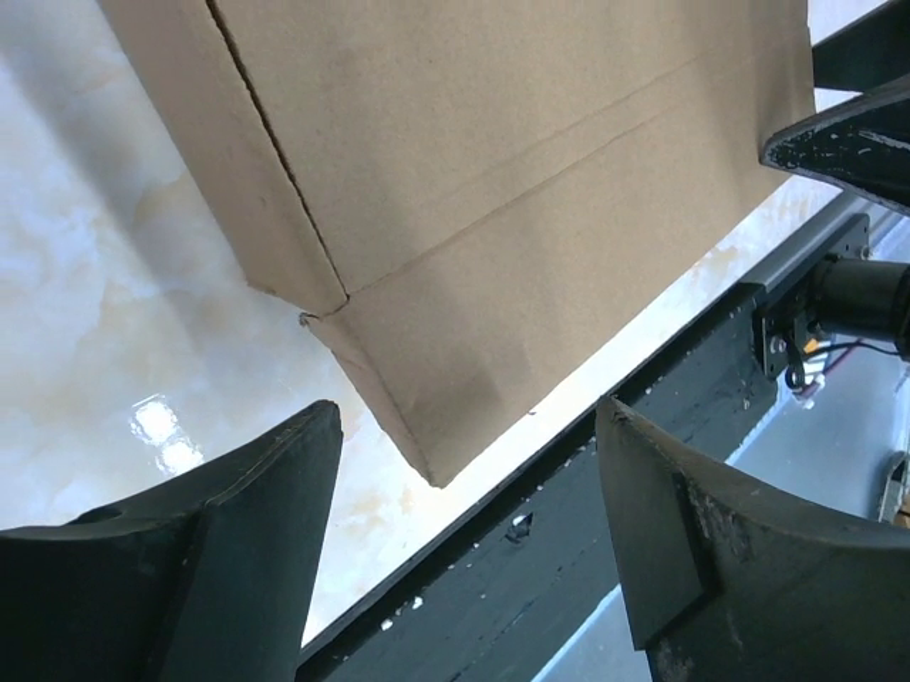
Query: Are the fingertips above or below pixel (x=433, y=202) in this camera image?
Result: Below.
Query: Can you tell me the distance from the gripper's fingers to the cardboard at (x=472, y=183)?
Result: Approx. 61 millimetres.
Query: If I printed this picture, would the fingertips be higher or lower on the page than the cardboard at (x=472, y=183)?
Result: Lower.
